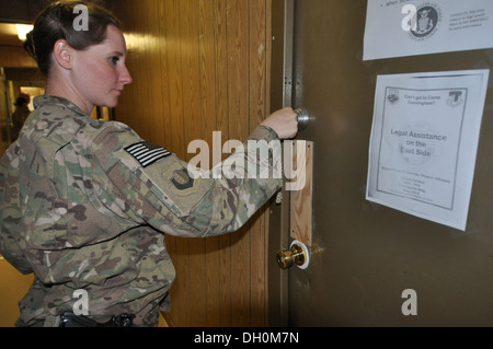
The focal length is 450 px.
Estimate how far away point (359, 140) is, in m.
0.950
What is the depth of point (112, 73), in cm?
110.7
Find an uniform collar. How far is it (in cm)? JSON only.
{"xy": [58, 103], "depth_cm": 103.6}
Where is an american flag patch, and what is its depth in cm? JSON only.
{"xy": [147, 153], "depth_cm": 95.1}
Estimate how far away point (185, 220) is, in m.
0.943
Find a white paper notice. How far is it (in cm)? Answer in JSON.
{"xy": [426, 143], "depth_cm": 83.1}
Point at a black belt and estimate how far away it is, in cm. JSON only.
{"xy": [91, 323], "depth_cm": 105.7}
